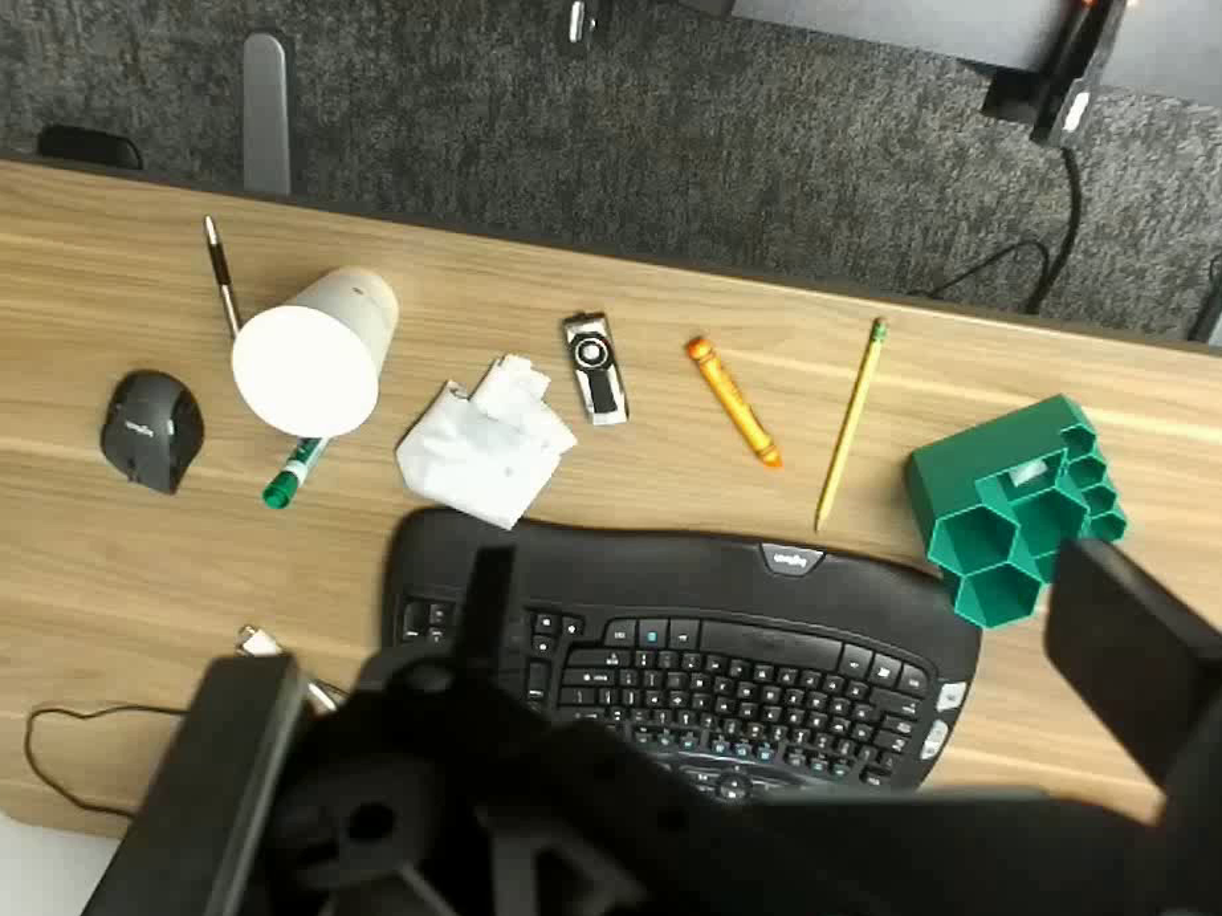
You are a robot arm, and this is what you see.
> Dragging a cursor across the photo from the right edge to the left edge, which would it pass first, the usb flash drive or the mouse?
The usb flash drive
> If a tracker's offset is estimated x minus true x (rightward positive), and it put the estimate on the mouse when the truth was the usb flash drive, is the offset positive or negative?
Negative
